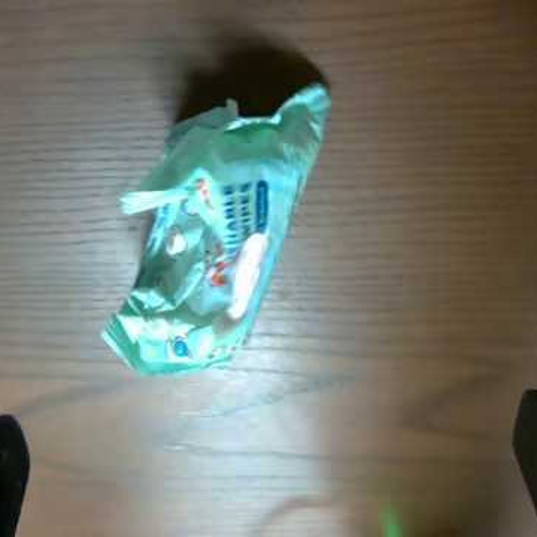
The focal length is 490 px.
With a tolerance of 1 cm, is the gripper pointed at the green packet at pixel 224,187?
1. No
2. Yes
1.

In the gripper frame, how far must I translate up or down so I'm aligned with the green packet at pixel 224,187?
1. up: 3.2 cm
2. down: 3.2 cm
1.

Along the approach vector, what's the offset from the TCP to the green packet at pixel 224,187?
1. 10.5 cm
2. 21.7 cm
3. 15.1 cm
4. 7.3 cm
4.

